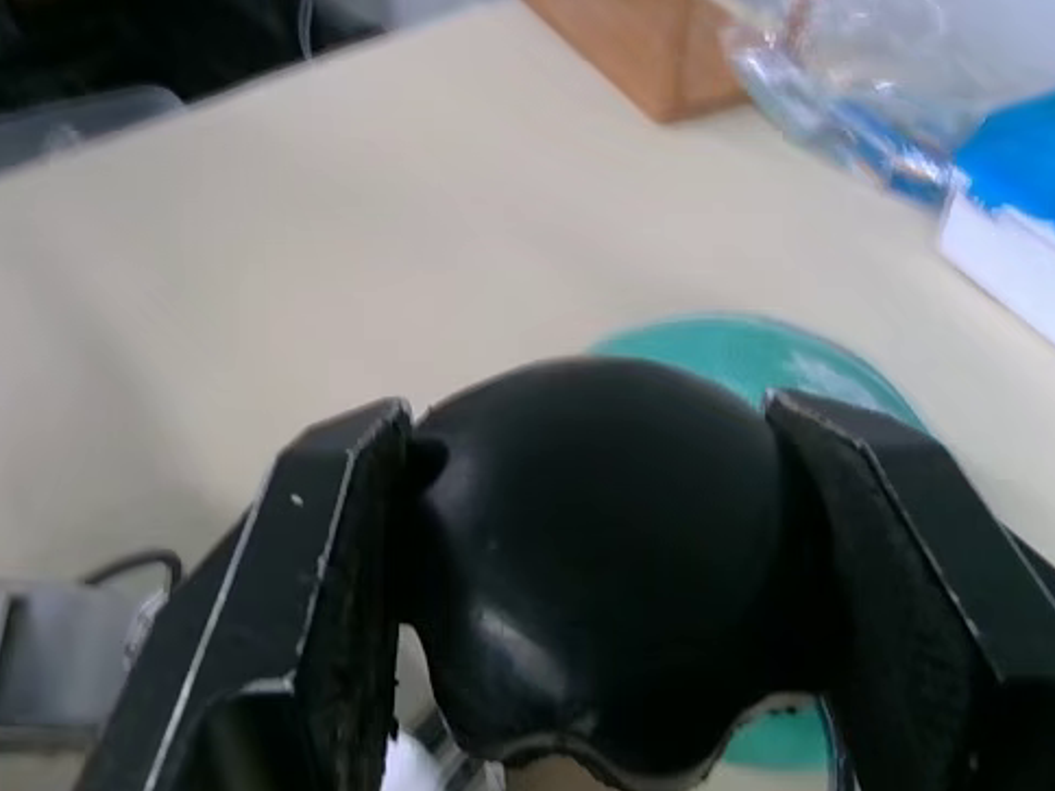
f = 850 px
How wide is the black handle near (591, 569) where the fingers would close on it, in m? Format: JSON

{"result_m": 0.040}

